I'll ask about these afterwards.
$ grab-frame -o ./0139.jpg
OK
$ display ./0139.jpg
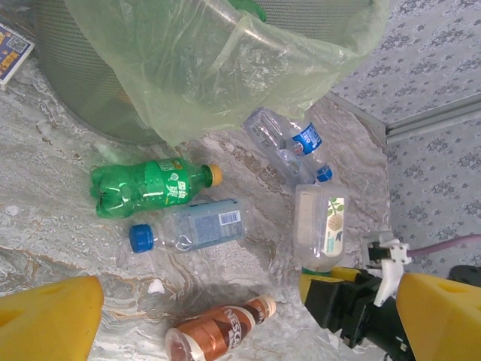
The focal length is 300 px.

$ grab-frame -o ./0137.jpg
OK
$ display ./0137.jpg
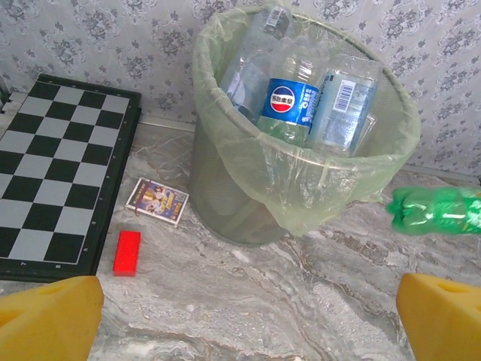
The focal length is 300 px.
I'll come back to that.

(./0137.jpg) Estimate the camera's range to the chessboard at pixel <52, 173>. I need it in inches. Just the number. 17.4
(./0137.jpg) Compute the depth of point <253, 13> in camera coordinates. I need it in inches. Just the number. 14.8
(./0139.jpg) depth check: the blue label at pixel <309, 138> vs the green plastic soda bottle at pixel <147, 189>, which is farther blue label
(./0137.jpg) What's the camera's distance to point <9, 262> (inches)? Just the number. 14.4
